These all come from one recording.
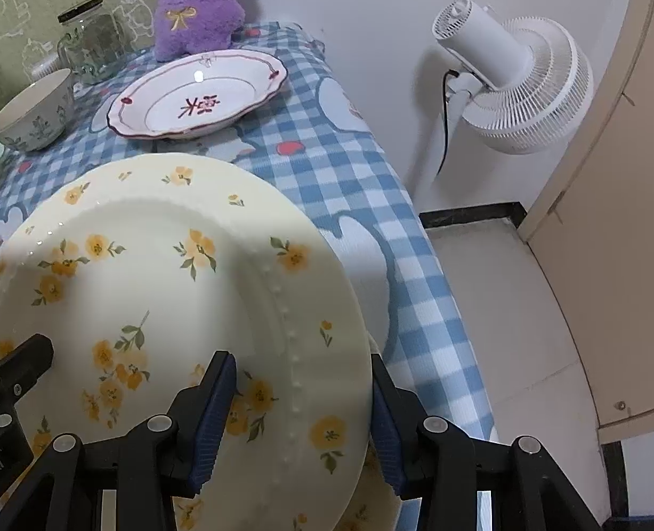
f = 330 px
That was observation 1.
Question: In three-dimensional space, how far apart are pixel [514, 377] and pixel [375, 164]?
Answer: About 93.4 centimeters

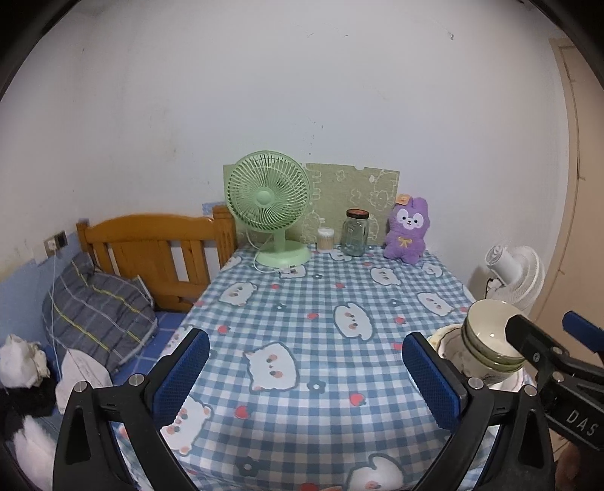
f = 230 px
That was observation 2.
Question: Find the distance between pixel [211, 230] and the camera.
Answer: About 77.2 centimeters

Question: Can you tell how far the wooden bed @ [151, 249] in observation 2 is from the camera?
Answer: About 82.3 centimeters

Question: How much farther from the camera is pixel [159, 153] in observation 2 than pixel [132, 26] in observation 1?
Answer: 31.3 centimeters

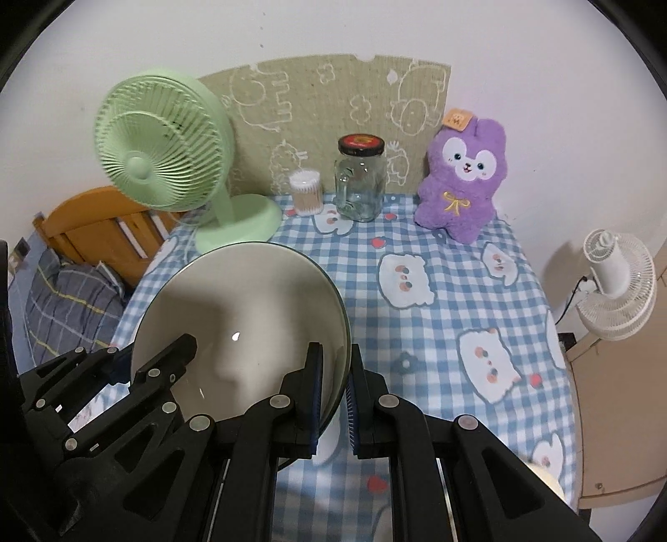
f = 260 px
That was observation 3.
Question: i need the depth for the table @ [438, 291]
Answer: About 33.6 centimeters

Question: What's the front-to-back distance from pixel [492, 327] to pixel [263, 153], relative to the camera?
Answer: About 13.3 centimeters

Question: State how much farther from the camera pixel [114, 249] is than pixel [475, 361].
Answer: About 35.9 centimeters

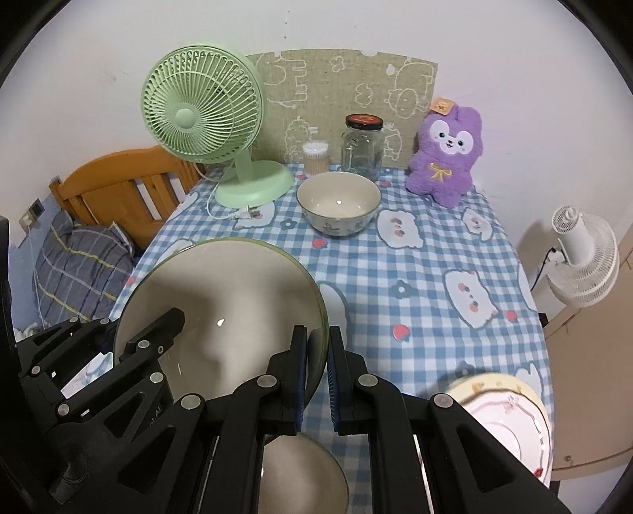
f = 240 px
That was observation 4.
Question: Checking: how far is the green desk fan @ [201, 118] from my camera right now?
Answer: About 26.3 centimeters

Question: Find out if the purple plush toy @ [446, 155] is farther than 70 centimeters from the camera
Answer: Nope

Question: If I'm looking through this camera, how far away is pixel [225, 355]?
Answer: About 15.6 centimeters

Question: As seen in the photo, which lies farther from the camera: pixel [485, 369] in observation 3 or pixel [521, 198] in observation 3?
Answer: Pixel [521, 198] in observation 3

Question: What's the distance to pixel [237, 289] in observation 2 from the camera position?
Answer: About 54.1 centimeters

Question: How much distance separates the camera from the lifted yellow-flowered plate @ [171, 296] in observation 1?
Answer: About 13.2 centimeters

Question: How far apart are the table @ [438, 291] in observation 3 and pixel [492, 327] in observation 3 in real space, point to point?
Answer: About 9.3 centimeters

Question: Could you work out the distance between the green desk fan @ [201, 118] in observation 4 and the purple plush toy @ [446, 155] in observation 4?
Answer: About 41.8 centimeters

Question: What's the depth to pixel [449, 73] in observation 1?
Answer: About 44.8 centimeters

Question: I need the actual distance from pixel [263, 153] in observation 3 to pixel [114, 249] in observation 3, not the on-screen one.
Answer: About 64.7 centimeters

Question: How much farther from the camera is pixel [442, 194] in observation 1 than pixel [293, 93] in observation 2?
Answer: 40.0 centimeters

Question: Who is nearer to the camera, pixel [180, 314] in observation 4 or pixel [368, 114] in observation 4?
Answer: Pixel [180, 314] in observation 4

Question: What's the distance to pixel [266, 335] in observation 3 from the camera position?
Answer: About 16.7 centimeters

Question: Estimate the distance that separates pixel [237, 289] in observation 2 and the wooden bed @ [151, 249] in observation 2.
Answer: About 57.1 centimeters

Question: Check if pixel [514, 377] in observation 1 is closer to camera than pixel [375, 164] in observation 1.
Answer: Nope

